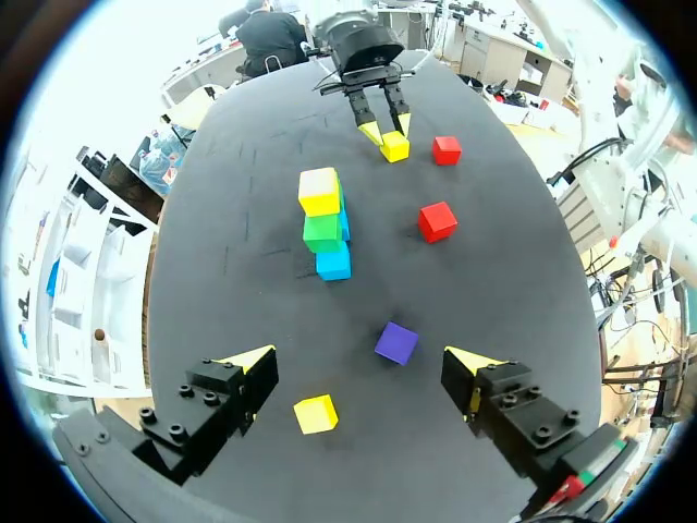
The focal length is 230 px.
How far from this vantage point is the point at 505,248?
0.782 feet

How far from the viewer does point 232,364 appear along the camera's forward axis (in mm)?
71

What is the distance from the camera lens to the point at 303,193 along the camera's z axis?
0.584 ft

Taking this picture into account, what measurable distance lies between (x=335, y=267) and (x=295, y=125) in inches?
11.80

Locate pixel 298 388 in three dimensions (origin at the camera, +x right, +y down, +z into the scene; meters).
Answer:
(-0.063, 0.127, 0.209)

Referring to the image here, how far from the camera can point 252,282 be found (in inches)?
9.96

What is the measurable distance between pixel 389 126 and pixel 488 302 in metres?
0.300

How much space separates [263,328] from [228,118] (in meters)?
0.507

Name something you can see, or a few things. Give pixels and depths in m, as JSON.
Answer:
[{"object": "spare yellow cube", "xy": [317, 412], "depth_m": 0.174}]

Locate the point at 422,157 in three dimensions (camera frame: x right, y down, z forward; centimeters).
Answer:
(9.0, -15.6, 29.4)

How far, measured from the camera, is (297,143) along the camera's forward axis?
32.7 centimetres

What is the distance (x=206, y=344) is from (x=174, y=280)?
0.400 feet

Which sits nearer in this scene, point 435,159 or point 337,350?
point 337,350

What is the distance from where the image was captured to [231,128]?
380 mm

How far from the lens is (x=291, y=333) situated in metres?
0.230

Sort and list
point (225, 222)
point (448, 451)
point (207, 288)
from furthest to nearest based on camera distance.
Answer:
point (225, 222) → point (207, 288) → point (448, 451)

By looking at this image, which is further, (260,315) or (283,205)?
(283,205)

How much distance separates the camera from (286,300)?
0.795 feet
